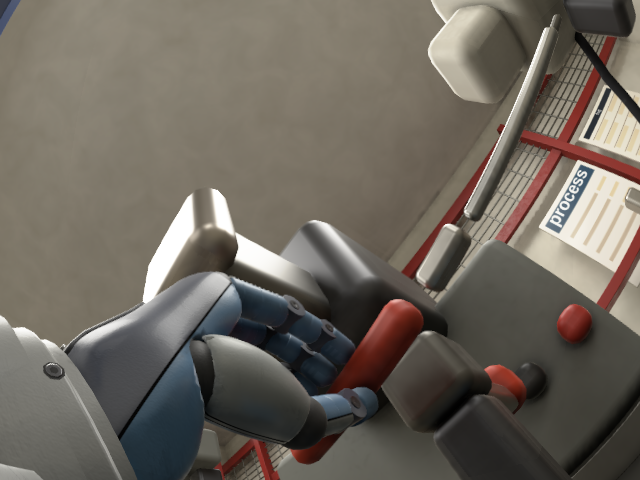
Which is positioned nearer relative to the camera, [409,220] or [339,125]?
[339,125]

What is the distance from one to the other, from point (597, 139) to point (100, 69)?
441.1 centimetres

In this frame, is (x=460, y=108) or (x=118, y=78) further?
(x=460, y=108)

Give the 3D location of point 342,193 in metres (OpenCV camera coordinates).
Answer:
(0.232, -0.479, 3.298)

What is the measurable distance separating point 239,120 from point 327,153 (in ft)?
2.974

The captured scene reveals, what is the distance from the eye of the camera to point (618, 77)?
2236mm

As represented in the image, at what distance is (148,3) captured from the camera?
73.13 inches

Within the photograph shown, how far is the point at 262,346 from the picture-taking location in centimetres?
15.1

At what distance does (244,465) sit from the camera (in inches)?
147.64

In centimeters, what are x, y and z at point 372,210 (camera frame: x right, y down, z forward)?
(58.0, -32.6, 352.7)

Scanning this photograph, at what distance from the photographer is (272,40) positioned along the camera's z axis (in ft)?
7.826

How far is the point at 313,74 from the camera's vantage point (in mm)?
2649

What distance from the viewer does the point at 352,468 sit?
484 mm

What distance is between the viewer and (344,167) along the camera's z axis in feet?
10.419

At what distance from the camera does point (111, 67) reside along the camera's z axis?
198.5 cm

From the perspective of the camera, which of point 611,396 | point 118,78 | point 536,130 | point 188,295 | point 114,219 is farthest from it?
point 536,130

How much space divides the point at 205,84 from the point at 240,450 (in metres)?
4.629

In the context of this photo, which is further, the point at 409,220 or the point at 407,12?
the point at 409,220

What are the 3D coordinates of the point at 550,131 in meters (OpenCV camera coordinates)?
(2.436, -1.147, 2.673)

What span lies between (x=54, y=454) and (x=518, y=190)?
364.1 centimetres

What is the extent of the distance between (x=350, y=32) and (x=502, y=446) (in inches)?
125.63

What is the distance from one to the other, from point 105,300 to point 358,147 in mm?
3062

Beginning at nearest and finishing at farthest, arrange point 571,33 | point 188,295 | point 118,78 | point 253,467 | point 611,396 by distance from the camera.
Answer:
point 188,295, point 611,396, point 571,33, point 118,78, point 253,467
